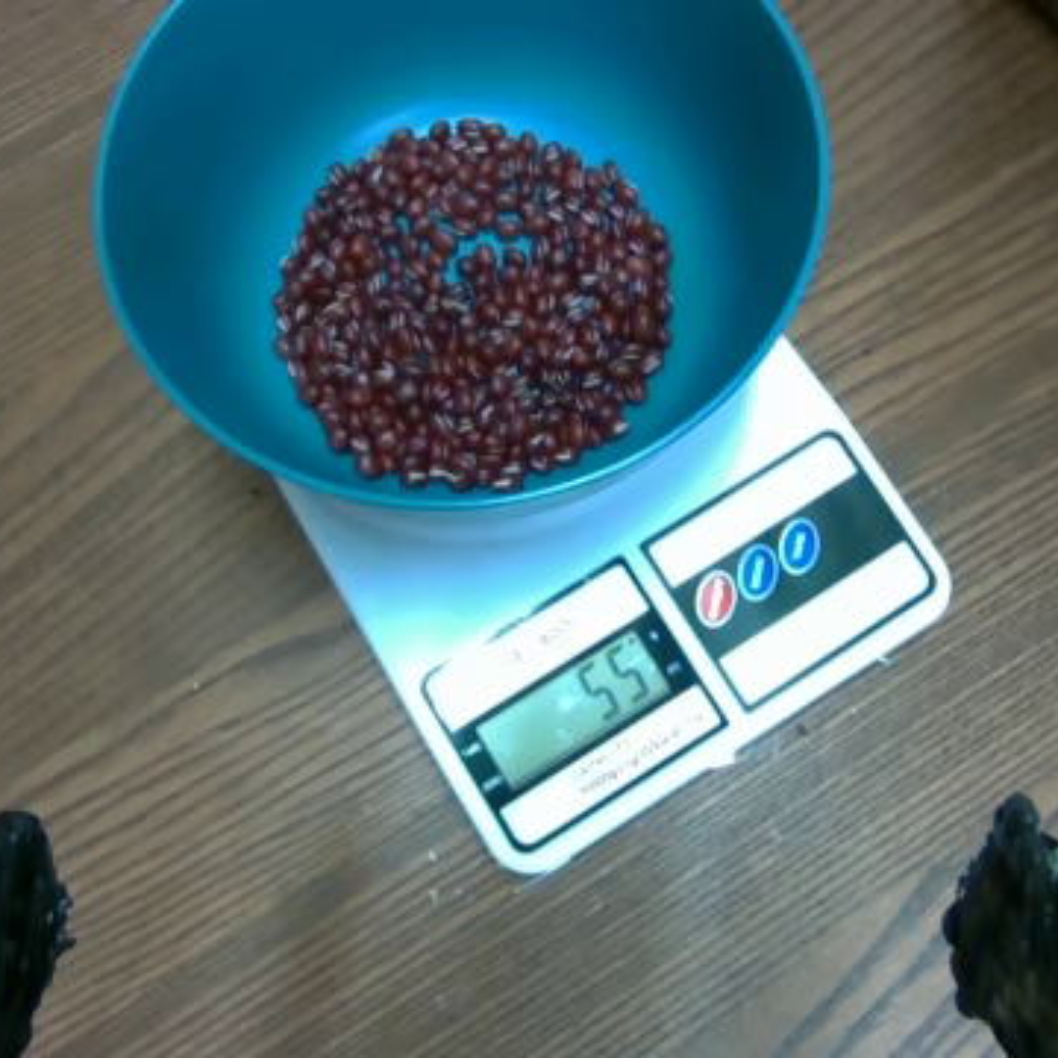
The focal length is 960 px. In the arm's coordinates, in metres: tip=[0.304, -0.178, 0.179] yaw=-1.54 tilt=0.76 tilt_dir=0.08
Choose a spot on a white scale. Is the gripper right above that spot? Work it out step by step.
White scale: at (603, 630)
Spot straight below the gripper: (548, 843)
Offset right in the picture ~ 0.016 m
Offset up in the picture ~ 0.057 m
Picture right, in the arm's axes = (cos(yaw), sin(yaw)) = (cos(-1.54), sin(-1.54)) = (0.031, -1.000)
Picture up, in the arm's axes = (-sin(yaw), cos(yaw)) = (1.000, 0.031)
Move = offset right * picture right + offset up * picture up = 0.016 * (0.031, -1.000) + 0.057 * (1.000, 0.031) = (0.057, -0.014) m
New position = tip + move = (0.304, -0.178) + (0.057, -0.014) = (0.361, -0.192) m
Length of the move = sqrt(0.057**2 + (-0.014)**2) = 0.059 m
Lined up (within 0.02 m)? 0.059 >= 0.02, so no
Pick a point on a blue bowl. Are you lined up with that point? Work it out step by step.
Blue bowl: at (271, 86)
Spot straight below the gripper: (548, 843)
Offset right in the picture ~ -0.075 m
Offset up in the picture ~ 0.195 m
Picture right, in the arm's axes = (cos(yaw), sin(yaw)) = (cos(-1.54), sin(-1.54)) = (0.031, -1.000)
Picture up, in the arm's axes = (-sin(yaw), cos(yaw)) = (1.000, 0.031)
Move = offset right * picture right + offset up * picture up = -0.075 * (0.031, -1.000) + 0.195 * (1.000, 0.031) = (0.193, 0.081) m
New position = tip + move = (0.304, -0.178) + (0.193, 0.081) = (0.497, -0.097) m
Length of the move = sqrt(0.193**2 + 0.081**2) = 0.209 m
Lined up (within 0.02 m)? 0.209 >= 0.02, so no
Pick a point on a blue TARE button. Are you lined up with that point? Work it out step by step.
Blue TARE button: at (800, 545)
Spot straight below the gripper: (548, 843)
Offset right in the picture ~ 0.073 m
Offset up in the picture ~ 0.082 m
Picture right, in the arm's axes = (cos(yaw), sin(yaw)) = (cos(-1.54), sin(-1.54)) = (0.031, -1.000)
Picture up, in the arm's axes = (-sin(yaw), cos(yaw)) = (1.000, 0.031)
Move = offset right * picture right + offset up * picture up = 0.073 * (0.031, -1.000) + 0.082 * (1.000, 0.031) = (0.084, -0.070) m
New position = tip + move = (0.304, -0.178) + (0.084, -0.070) = (0.388, -0.248) m
Length of the move = sqrt(0.084**2 + (-0.070)**2) = 0.109 m
Lined up (within 0.02 m)? 0.109 >= 0.02, so no
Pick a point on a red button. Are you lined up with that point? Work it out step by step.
Red button: at (715, 598)
Spot straight below the gripper: (548, 843)
Offset right in the picture ~ 0.047 m
Offset up in the picture ~ 0.067 m
Picture right, in the arm's axes = (cos(yaw), sin(yaw)) = (cos(-1.54), sin(-1.54)) = (0.031, -1.000)
Picture up, in the arm's axes = (-sin(yaw), cos(yaw)) = (1.000, 0.031)
Move = offset right * picture right + offset up * picture up = 0.047 * (0.031, -1.000) + 0.067 * (1.000, 0.031) = (0.068, -0.045) m
New position = tip + move = (0.304, -0.178) + (0.068, -0.045) = (0.372, -0.223) m
Length of the move = sqrt(0.068**2 + (-0.045)**2) = 0.082 m
Lined up (within 0.02 m)? 0.082 >= 0.02, so no
